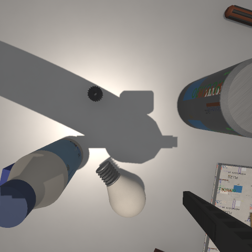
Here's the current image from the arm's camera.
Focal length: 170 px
**If I want the jaws centered on the can vertically in the wrist view, how far up or down do I go? Tell me briefly.**
The can is 6.1 centimetres up.

**If I want the jaws centered on the gear vertically in the wrist view, how far up or down do I go? Tell me briefly.**
The gear is 7.9 centimetres up.

**If I want the jaws centered on the screwdriver vertically in the wrist view, how far up or down do I go? Tell me briefly.**
The screwdriver is 18.1 centimetres up.

**Where is the bottle left-right relative to the gripper fingers, and how far? Tell me briefly.**
4.9 centimetres to the left or so.

**Which side would I find the bulb on relative to my fingers, left or right? Tell me briefly.**
Right, as far as I can tell.

**Is the target, the can, left or right of where the fingers are? Tell me briefly.**
Right, judging by the image.

**Test item: indicate whether the screwdriver is located left or right of the gripper. Tell me briefly.**
right

**What is the Euclidean distance from the gripper fingertips to the book? Tell me briefly.**
Estimated at 27.0 centimetres.

